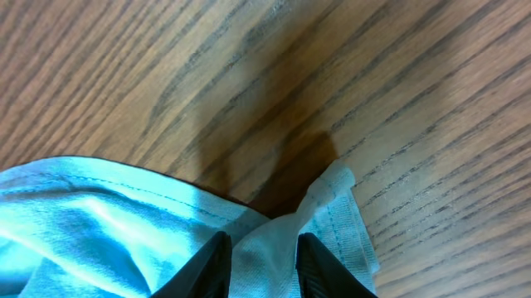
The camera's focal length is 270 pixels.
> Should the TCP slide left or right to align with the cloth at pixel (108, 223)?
Left
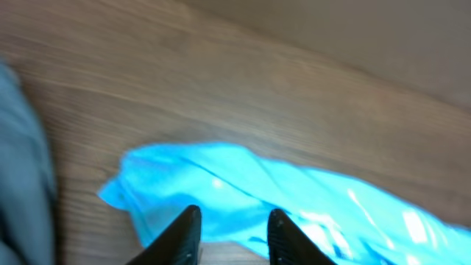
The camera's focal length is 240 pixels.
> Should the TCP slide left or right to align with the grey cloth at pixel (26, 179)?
Left
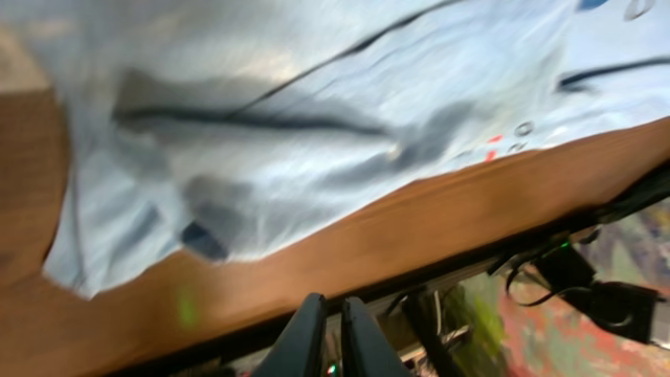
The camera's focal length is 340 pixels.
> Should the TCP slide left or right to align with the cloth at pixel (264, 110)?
Left
